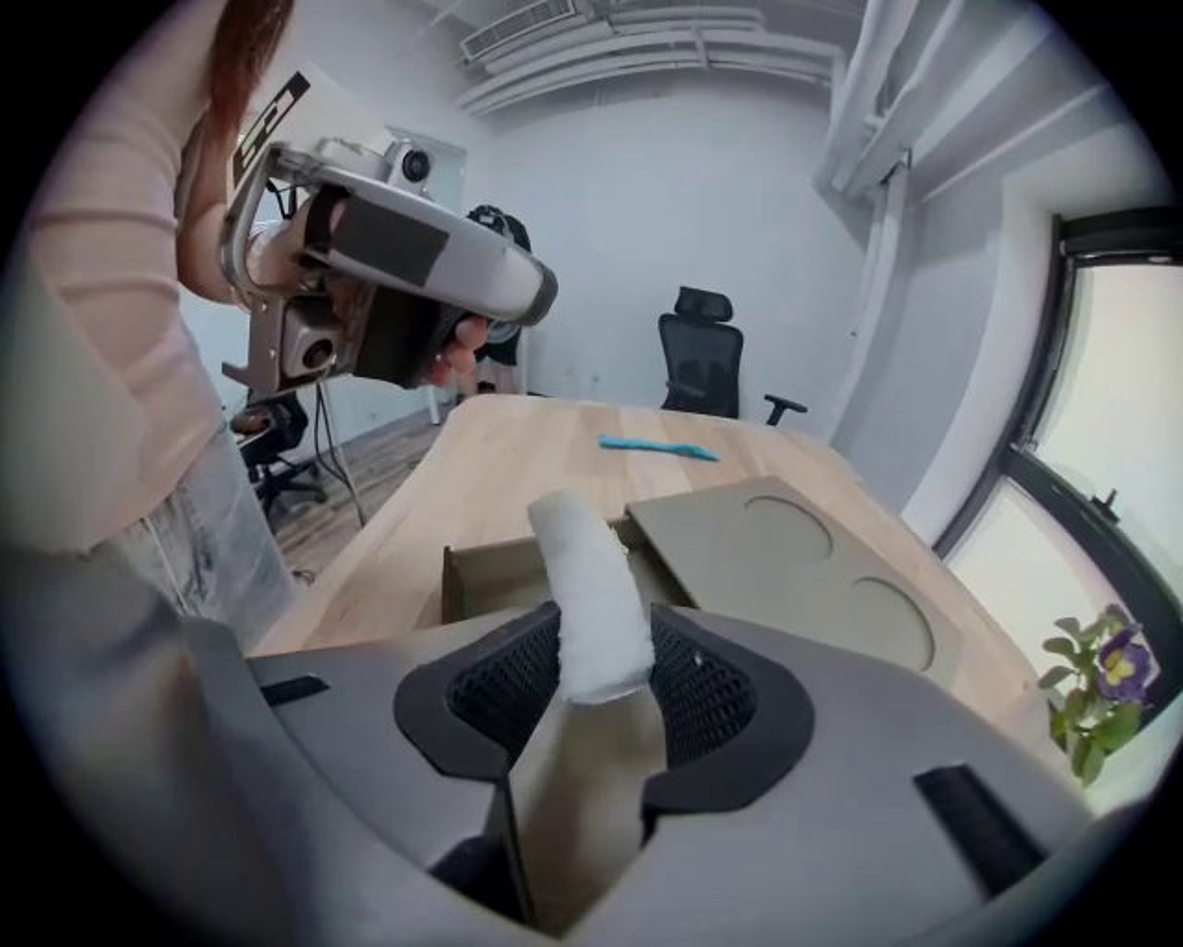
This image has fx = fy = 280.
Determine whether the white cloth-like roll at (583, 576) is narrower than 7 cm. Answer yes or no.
Yes.

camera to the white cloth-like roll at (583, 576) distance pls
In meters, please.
0.106 m.

